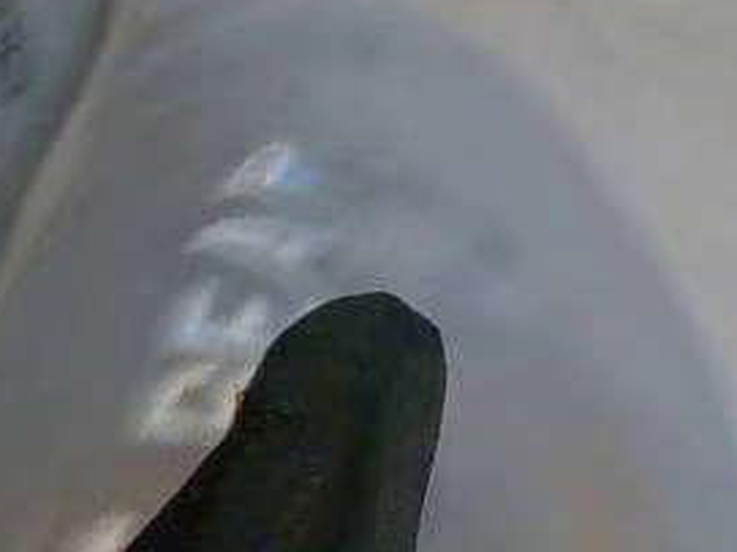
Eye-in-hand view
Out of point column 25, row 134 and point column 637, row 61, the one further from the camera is point column 637, row 61.
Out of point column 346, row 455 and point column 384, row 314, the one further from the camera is point column 384, row 314.
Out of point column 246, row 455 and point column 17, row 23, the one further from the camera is point column 17, row 23.
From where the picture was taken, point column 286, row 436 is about 3.0 inches away.
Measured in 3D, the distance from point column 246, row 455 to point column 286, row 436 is 0.1 inches.
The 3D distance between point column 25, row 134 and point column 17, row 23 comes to 1.3 inches.
